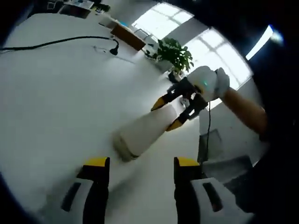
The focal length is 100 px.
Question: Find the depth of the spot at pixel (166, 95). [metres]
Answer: 0.250 metres

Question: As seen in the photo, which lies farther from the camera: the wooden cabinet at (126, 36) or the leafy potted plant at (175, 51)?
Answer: the leafy potted plant

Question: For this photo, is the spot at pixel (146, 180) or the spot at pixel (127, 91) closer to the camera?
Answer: the spot at pixel (146, 180)

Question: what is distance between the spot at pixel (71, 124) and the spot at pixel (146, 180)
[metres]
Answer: 0.167 metres

